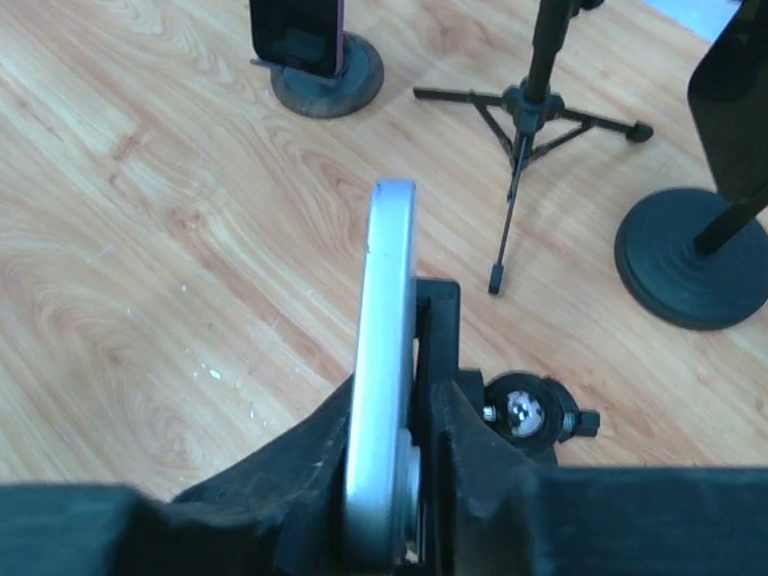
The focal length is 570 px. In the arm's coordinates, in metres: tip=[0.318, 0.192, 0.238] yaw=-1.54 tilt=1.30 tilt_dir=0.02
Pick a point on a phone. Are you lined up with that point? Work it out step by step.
Phone: at (295, 26)
Spot straight below the gripper: (402, 385)
Offset right in the picture ≈ -0.081 m
Offset up in the picture ≈ 0.305 m
Picture right, in the arm's axes = (cos(yaw), sin(yaw)) = (cos(-1.54), sin(-1.54)) = (0.031, -1.000)
Picture up, in the arm's axes = (-sin(yaw), cos(yaw)) = (1.000, 0.031)
Move = offset right * picture right + offset up * picture up = -0.081 * (0.031, -1.000) + 0.305 * (1.000, 0.031) = (0.302, 0.090) m
Target = tip + move = (0.318, 0.192) + (0.302, 0.090) = (0.620, 0.282) m
Length of the move = sqrt(0.302^2 + 0.090^2) = 0.315 m
Lined up (within 0.02 m)? 0.315 >= 0.02, so no
